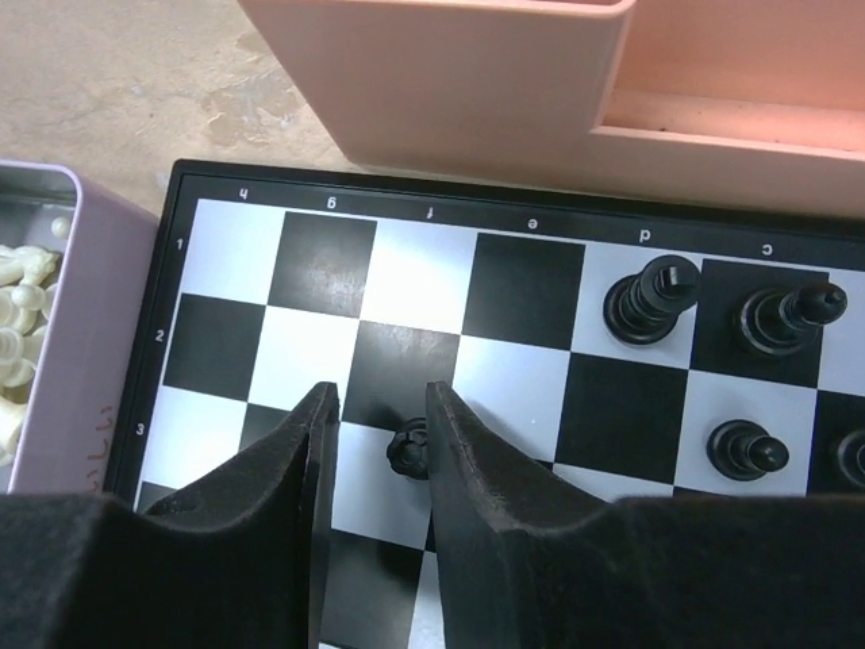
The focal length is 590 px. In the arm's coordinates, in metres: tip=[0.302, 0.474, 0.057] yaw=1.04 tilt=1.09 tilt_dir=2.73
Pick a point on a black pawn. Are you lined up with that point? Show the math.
Black pawn: pixel (749, 453)
Going straight down, the gripper lands at: (403, 401)
Offset right in the image ≈ 0.087 m
Offset up in the image ≈ -0.015 m
Image right, in the arm's axes = (cos(yaw), sin(yaw)) = (cos(1.04), sin(1.04)) = (0.506, 0.862)
Image up, in the arm's axes = (-sin(yaw), cos(yaw)) = (-0.862, 0.506)
Move = offset right · image right + offset up · image up = 0.087 · (0.506, 0.862) + (-0.015) · (-0.862, 0.506) = (0.057, 0.067) m
New position = tip + move = (0.302, 0.474) + (0.057, 0.067) = (0.359, 0.541) m
Distance to move = √(0.057² + 0.067²) = 0.088 m
Lined up (within 0.02 m)? 0.088 ≥ 0.02, so no
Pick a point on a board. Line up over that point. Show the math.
Board: pixel (379, 290)
Going straight down, the gripper lands at: (403, 401)
Offset right in the image ≈ -0.007 m
Offset up in the image ≈ 0.034 m
Image right, in the arm's axes = (cos(yaw), sin(yaw)) = (cos(1.04), sin(1.04)) = (0.506, 0.862)
Image up, in the arm's axes = (-sin(yaw), cos(yaw)) = (-0.862, 0.506)
Move = offset right · image right + offset up · image up = -0.007 · (0.506, 0.862) + 0.034 · (-0.862, 0.506) = (-0.033, 0.011) m
New position = tip + move = (0.302, 0.474) + (-0.033, 0.011) = (0.269, 0.485) m
Distance to move = √((-0.033)² + 0.011²) = 0.035 m
Lined up before the move (within 0.02 m)? 0.035 ≥ 0.02, so no
